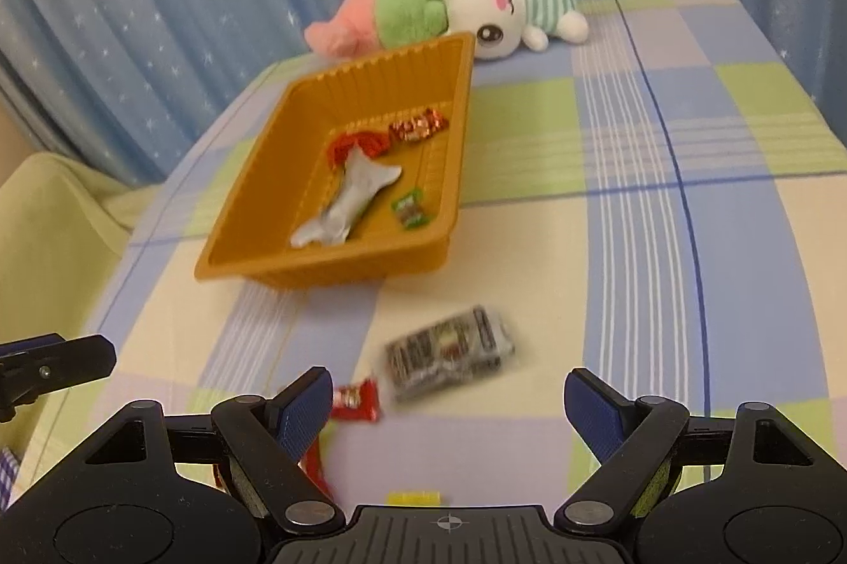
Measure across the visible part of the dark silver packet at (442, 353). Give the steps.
True span ≈ 4.1 cm
Edge pixels: (430, 324), (456, 386)
Span in the image = √((456 - 430)² + (386 - 324)²) = 67 px
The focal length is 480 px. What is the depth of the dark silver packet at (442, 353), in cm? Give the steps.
Distance from the camera = focal length × true span / span in the image = 480 × 4.1 / 67 = 29.4 cm
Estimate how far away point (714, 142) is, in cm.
33.3
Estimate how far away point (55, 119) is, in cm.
102.0
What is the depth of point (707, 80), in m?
0.387
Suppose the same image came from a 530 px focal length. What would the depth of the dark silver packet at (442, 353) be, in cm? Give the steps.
Distance from the camera = focal length × true span / span in the image = 530 × 4.1 / 67 = 32.4 cm
